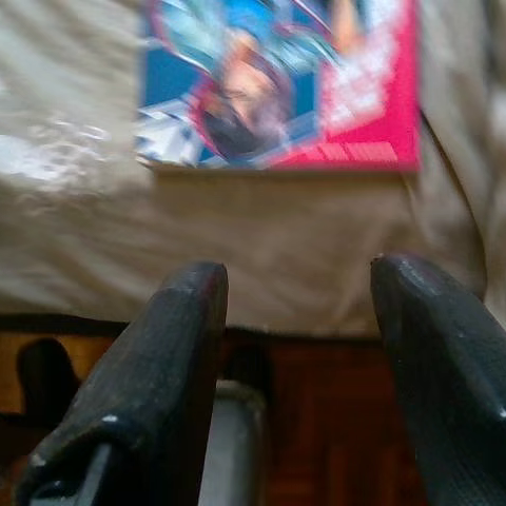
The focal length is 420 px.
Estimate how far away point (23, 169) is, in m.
0.224
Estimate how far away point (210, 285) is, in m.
0.082
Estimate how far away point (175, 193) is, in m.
0.227
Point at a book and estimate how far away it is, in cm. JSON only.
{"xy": [257, 84], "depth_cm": 21.4}
